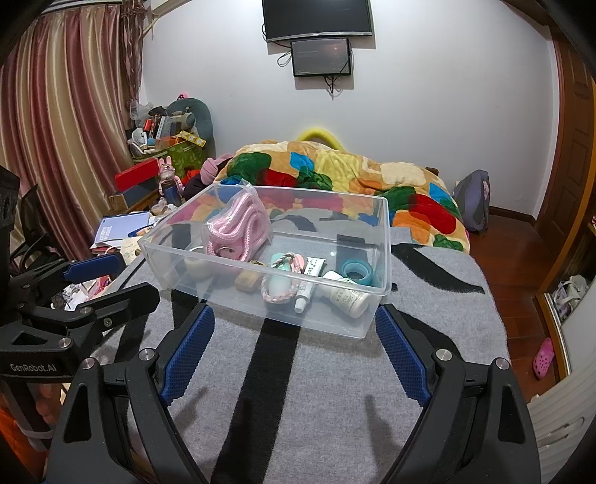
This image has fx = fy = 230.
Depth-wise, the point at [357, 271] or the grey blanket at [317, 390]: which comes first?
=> grey blanket at [317, 390]
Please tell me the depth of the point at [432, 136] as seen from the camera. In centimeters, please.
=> 131.5
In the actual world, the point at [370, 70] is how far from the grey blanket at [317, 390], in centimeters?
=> 173.6
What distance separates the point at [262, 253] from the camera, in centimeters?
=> 30.8
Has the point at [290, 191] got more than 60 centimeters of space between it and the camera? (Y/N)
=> N
